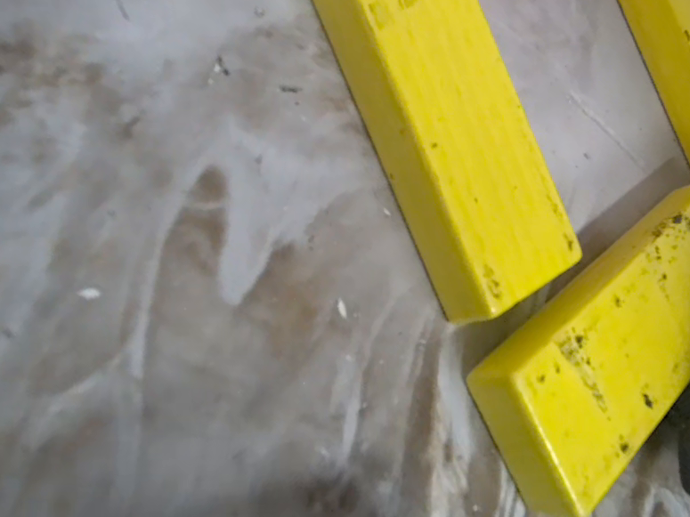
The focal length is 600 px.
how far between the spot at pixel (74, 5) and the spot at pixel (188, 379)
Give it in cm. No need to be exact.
That's roughly 6cm.
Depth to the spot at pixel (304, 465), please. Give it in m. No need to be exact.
It's roughly 0.10m from the lens.
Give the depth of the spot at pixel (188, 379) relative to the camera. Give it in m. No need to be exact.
It's roughly 0.09m from the lens.
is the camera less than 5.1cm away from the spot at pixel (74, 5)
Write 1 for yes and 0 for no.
0
